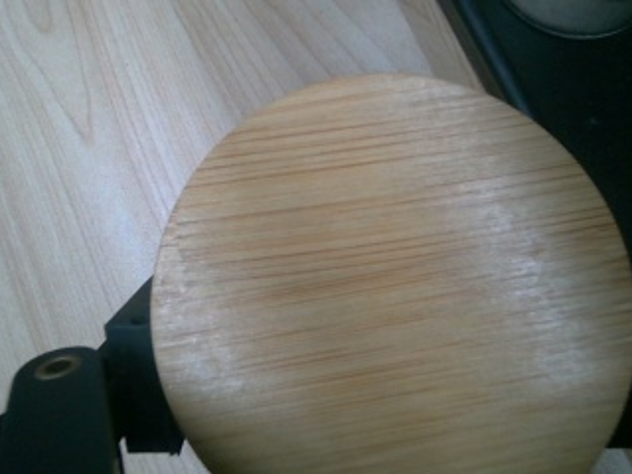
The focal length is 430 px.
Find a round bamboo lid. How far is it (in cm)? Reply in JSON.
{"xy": [394, 275], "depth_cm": 5.5}
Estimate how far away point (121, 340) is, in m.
0.07
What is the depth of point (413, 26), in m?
0.16
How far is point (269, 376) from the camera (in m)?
0.05
